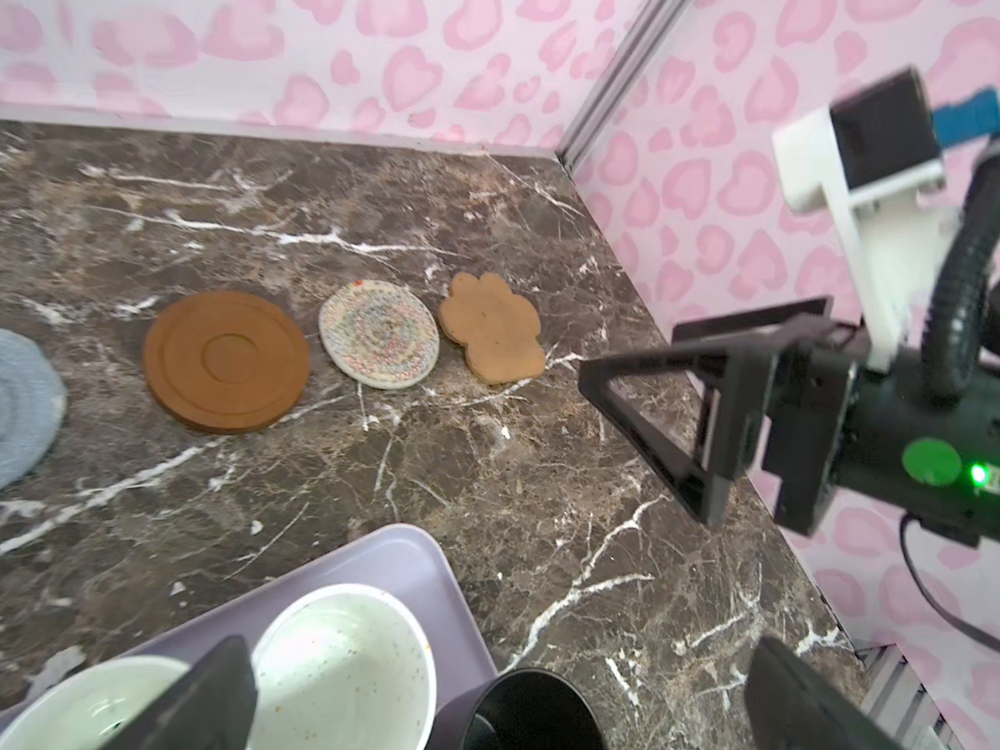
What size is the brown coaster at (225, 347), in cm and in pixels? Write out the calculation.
Physical size ≈ 10.7 cm
Opposite edges: (226, 291), (226, 432)
Apparent size = 432 - 291 = 141 px
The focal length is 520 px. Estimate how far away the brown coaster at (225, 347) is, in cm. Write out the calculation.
Distance = focal length · physical size / apparent size = 520 · 10.7 / 141 = 39.5 cm
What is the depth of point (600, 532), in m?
0.469
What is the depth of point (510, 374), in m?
0.501
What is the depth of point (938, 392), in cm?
16.8
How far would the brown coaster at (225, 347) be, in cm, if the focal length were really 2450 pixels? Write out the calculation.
Distance = focal length · physical size / apparent size = 2450 · 10.7 / 141 = 185.9 cm
